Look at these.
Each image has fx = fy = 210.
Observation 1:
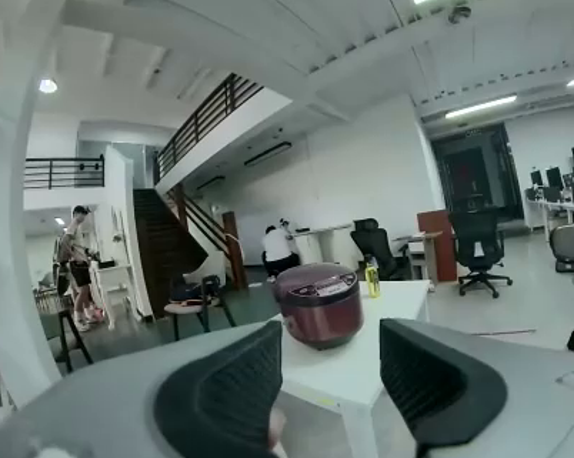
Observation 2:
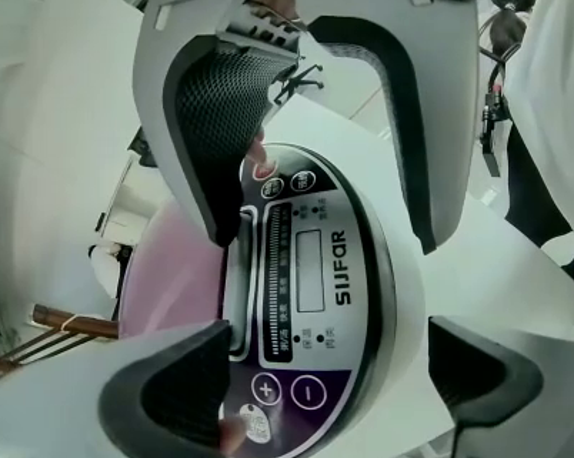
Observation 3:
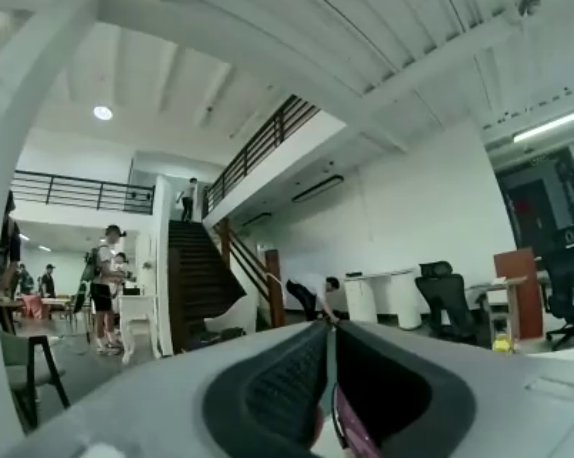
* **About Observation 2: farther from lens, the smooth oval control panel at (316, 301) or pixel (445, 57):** The smooth oval control panel at (316, 301).
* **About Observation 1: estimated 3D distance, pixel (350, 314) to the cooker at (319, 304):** 0.1 m.
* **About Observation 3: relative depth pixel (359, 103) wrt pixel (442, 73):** 0.6 m.
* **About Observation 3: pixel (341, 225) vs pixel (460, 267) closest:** Pixel (460, 267).
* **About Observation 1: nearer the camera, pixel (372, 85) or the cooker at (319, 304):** The cooker at (319, 304).
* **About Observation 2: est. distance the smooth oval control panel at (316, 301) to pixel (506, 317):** 0.2 m.
